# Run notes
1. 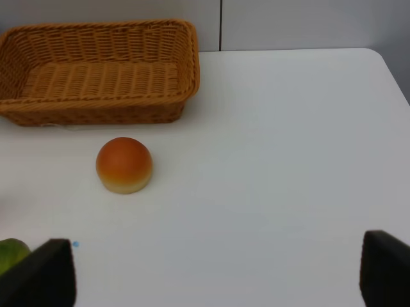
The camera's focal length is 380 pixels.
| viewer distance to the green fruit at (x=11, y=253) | 36.1 cm |
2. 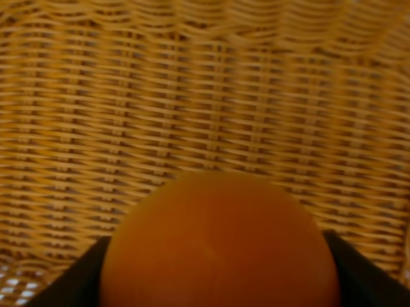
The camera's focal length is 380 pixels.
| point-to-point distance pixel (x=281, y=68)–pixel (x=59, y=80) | 11.3 cm |
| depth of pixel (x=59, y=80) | 20.1 cm |
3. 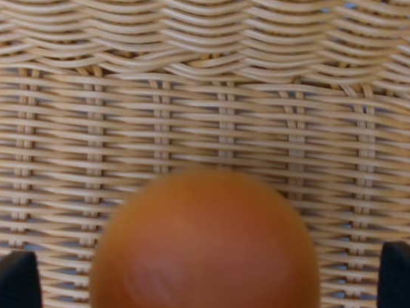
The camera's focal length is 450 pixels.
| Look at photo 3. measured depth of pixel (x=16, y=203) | 16.6 cm |
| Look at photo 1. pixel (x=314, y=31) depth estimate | 65.7 cm |
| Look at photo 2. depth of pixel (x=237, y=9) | 18.1 cm |
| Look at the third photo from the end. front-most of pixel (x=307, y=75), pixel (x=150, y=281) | pixel (x=150, y=281) |
